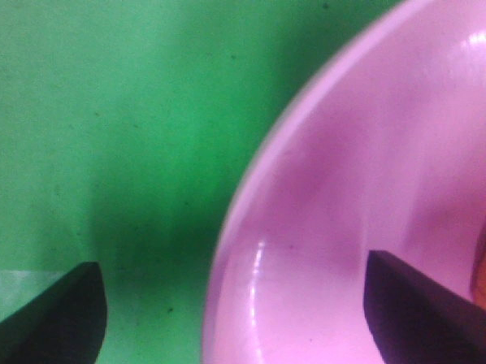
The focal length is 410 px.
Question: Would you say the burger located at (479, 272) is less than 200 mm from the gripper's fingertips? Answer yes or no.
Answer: yes

